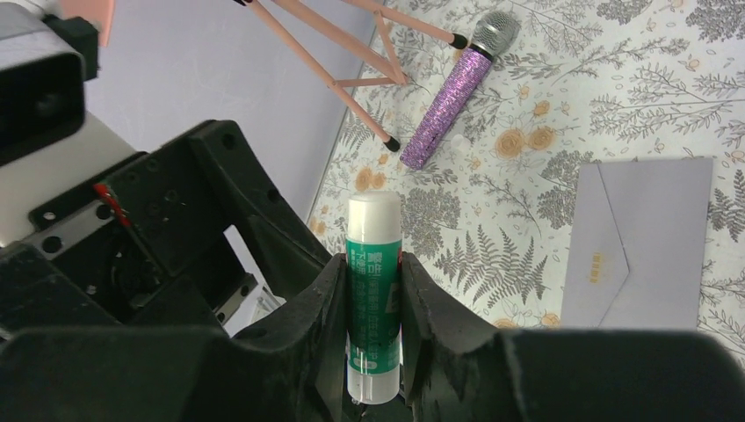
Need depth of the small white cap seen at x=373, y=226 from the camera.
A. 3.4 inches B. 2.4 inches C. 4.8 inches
C.
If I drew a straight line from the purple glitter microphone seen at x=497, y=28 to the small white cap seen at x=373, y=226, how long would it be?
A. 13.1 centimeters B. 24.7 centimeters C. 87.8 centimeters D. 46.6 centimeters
D.
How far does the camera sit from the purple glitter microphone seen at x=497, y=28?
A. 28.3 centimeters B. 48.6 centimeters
B.
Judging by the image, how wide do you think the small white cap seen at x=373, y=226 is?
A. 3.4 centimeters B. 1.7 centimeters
B.
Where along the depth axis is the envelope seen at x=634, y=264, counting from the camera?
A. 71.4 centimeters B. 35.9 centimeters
B.
